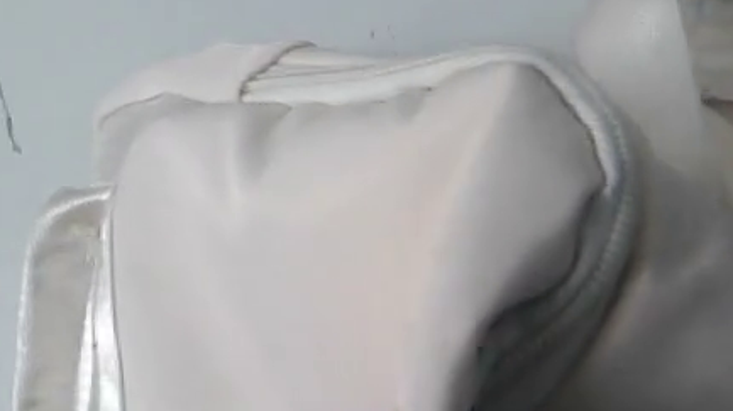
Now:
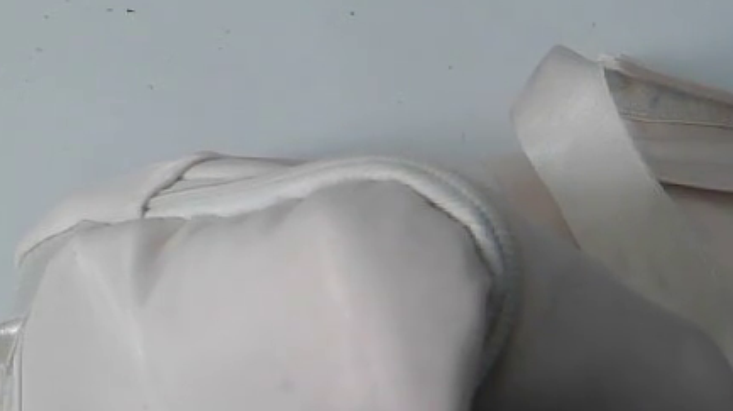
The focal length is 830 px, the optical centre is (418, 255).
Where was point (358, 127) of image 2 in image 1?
[424, 9]
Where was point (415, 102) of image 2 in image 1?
out of view
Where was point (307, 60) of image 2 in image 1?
out of view
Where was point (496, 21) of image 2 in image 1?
out of view
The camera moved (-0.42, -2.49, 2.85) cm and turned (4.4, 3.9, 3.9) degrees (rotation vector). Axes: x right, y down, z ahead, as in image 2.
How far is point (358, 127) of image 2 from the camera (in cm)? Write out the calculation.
Same point in image 1: (424, 9)
Lens distortion: small
With the camera's turn undone = (424, 9) rotated by (-4.4, -3.9, -3.9) degrees = (354, 78)
Disparity in y = 78 - 127 = -49 px
Pixels from centre = 78 - 255 = -177 px
Depth = (focal length · move down - pixels from centre · move ahead) / disparity = (830 · (-2.49) - (-177) · 2.85) / (-49) = (-2066.7 - (-504.45)) / (-49) = -1562.25 / (-49) = 31.9 cm
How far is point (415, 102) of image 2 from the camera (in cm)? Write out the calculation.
Same point in image 1: out of view, so can't triangulate
Depth by eye ≈ 33.6 cm
